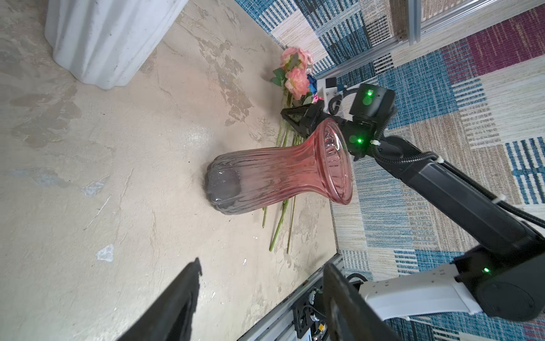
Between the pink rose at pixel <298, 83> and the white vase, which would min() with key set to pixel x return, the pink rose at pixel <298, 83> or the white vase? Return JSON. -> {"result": "the white vase"}
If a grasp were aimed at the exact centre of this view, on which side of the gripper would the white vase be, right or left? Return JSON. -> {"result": "left"}
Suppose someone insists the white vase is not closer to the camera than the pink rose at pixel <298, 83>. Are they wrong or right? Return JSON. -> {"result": "wrong"}
